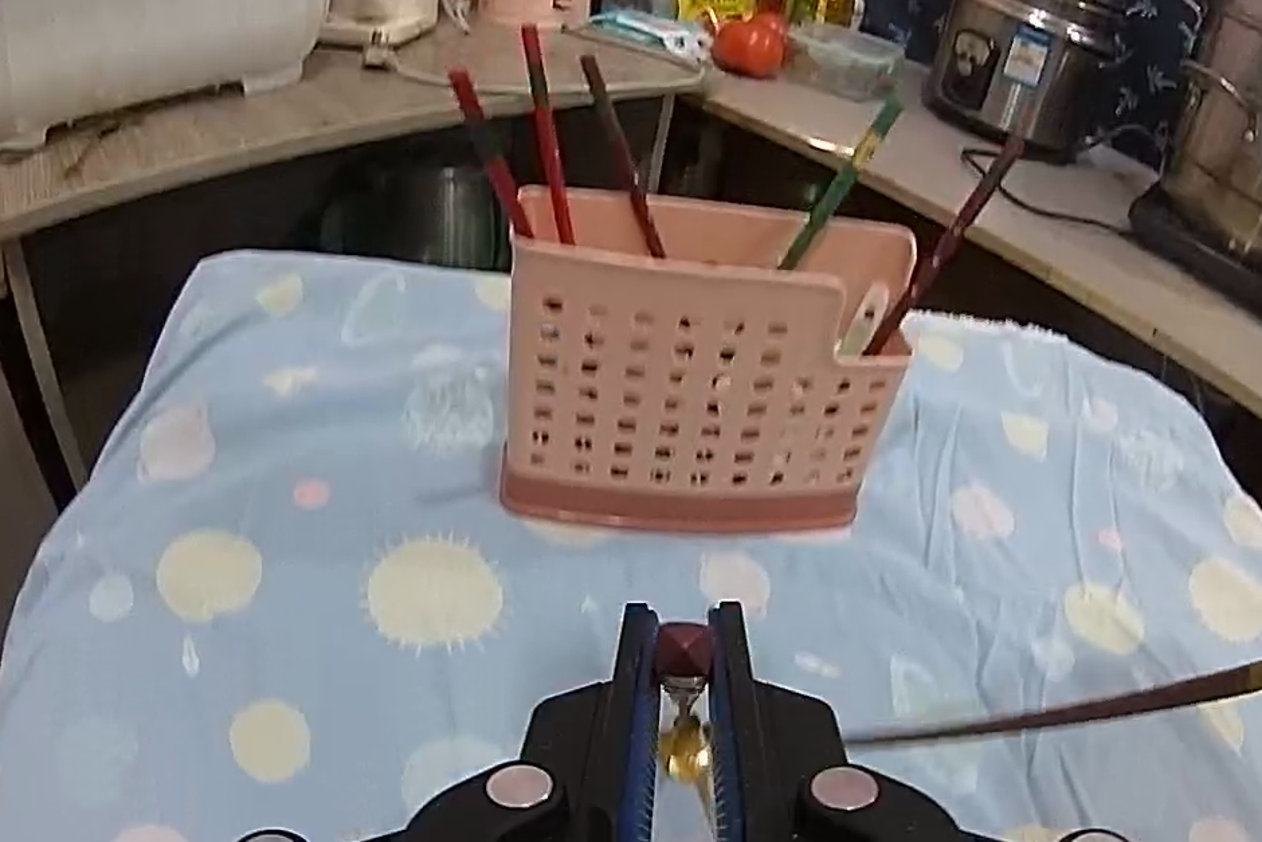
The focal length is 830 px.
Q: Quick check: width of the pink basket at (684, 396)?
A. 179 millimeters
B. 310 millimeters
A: A. 179 millimeters
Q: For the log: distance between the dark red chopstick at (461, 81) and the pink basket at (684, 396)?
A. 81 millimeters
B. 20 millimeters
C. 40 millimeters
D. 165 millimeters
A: D. 165 millimeters
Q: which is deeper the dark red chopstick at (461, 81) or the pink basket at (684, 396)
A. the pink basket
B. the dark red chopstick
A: A. the pink basket
